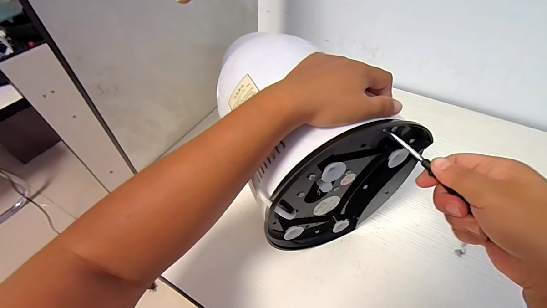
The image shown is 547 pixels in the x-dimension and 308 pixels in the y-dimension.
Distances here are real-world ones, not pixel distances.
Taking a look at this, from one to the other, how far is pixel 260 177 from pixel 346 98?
0.388 feet

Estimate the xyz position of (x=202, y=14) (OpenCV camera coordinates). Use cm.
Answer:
(-12.0, -23.5, 43.6)

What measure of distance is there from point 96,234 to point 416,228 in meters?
0.40

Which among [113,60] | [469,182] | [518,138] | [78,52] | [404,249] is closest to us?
[469,182]

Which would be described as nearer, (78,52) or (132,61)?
(78,52)

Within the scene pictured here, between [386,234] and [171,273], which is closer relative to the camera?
[171,273]

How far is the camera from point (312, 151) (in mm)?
236

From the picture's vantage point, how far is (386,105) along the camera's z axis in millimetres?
238

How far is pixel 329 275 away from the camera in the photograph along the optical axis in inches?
13.90

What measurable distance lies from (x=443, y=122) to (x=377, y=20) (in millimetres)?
286

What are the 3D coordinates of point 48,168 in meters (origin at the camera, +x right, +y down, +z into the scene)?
(-1.193, 0.078, 1.371)

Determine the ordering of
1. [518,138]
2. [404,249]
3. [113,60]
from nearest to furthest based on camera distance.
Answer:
1. [113,60]
2. [404,249]
3. [518,138]

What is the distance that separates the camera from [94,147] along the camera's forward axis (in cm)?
79.0

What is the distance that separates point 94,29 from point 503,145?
0.72 meters

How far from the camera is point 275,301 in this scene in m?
0.33

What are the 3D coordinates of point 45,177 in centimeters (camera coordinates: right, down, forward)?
(-118.7, 12.4, 134.8)

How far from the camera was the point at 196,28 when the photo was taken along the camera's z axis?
43.5 centimetres

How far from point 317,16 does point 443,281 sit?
599mm

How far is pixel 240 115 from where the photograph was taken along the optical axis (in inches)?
8.58

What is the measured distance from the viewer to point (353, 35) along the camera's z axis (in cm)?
63.5

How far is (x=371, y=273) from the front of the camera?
0.35 meters

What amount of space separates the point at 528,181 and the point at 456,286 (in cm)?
22.0
